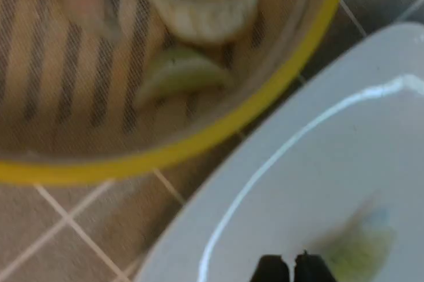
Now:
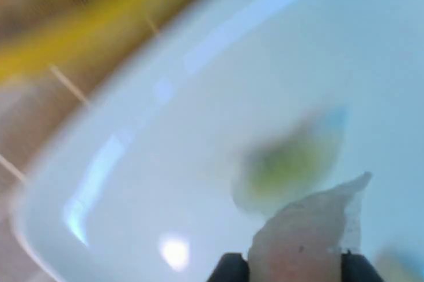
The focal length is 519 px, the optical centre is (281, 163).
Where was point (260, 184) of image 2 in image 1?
hidden
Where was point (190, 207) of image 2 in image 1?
out of view
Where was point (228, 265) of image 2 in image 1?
on the gripper
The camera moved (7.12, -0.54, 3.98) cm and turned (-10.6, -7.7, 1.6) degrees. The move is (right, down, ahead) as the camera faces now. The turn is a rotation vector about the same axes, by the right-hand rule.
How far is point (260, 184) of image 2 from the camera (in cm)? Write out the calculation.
Match in image 1: hidden, so can't triangulate
Estimated depth ≈ 25.5 cm
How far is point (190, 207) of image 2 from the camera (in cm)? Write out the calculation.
Match in image 1: out of view, so can't triangulate
Estimated depth ≈ 25.2 cm
